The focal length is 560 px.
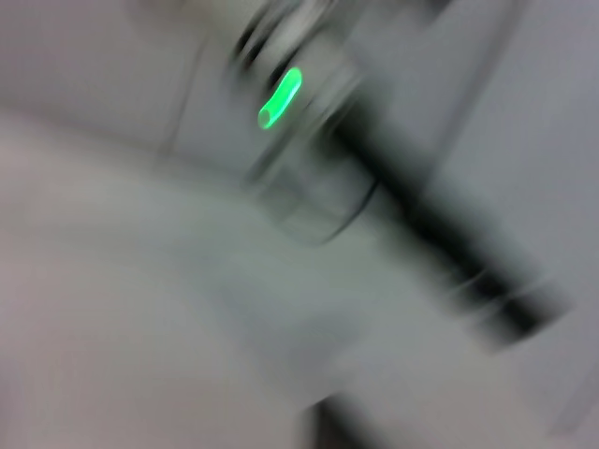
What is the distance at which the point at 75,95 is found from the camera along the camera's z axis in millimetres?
664

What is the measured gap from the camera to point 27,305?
0.43 m

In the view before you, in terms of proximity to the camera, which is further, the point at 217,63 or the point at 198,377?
the point at 217,63

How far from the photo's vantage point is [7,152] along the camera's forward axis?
608 millimetres

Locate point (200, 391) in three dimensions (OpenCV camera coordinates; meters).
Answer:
(-0.077, 0.122, 0.420)

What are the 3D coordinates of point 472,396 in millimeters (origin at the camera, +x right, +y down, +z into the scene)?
(155, 158, 531)

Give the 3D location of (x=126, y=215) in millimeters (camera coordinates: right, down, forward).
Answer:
(-187, -11, 595)

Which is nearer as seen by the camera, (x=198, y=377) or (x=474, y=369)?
(x=198, y=377)

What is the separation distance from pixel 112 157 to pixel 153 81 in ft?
0.35

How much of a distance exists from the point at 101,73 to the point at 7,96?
0.11m

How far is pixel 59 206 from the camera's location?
1.837 ft

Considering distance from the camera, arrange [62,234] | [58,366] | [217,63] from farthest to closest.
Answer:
[217,63]
[62,234]
[58,366]

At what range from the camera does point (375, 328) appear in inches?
23.12

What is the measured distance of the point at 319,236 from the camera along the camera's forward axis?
2.417ft

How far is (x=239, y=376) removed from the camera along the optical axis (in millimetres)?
448

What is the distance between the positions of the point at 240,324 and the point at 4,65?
0.40 meters

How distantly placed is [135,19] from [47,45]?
10.1 centimetres

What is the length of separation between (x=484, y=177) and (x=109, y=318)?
0.46m

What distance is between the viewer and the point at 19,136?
652mm

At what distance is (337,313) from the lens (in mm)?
586

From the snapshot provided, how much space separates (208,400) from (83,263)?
17.5 cm

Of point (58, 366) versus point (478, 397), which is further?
point (478, 397)

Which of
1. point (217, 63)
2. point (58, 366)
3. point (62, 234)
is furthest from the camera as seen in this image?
point (217, 63)
